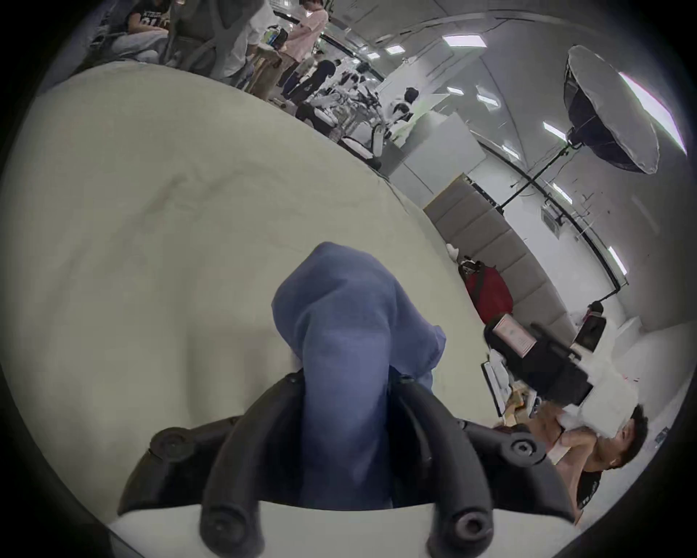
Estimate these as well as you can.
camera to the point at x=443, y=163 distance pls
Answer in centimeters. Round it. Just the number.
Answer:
277
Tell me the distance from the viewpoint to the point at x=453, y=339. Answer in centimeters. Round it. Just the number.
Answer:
41
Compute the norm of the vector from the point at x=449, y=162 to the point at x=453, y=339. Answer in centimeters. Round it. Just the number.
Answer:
341
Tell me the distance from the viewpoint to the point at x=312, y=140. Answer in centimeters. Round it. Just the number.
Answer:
60
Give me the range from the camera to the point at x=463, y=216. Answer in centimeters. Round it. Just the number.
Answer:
102
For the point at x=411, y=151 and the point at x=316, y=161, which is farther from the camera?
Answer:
point at x=411, y=151
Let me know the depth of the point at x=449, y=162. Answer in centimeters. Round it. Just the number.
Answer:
275
